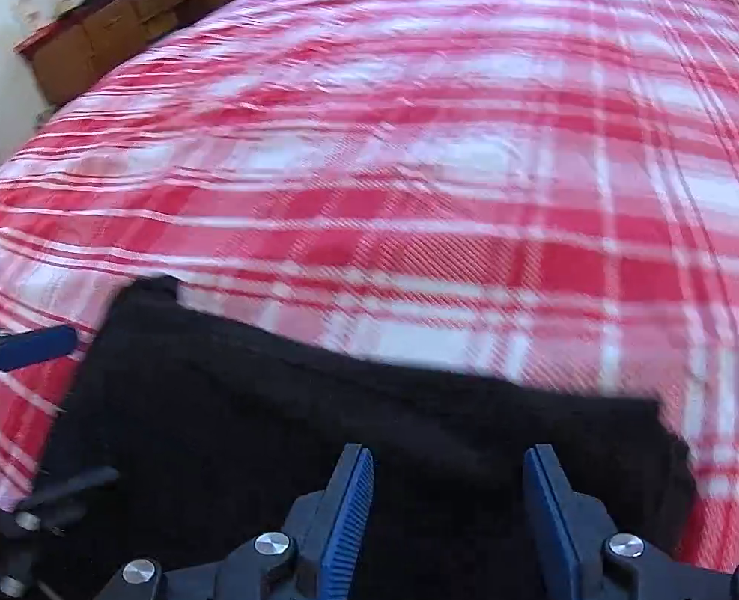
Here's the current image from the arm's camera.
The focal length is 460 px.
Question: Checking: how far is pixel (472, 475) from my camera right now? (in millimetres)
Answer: 135 millimetres

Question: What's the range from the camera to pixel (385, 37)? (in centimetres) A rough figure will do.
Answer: 52 centimetres

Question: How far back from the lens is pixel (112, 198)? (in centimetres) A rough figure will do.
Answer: 38 centimetres

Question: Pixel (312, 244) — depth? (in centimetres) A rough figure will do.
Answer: 27 centimetres

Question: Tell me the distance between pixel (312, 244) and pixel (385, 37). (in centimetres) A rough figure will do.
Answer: 40 centimetres

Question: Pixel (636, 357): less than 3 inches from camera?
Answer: no

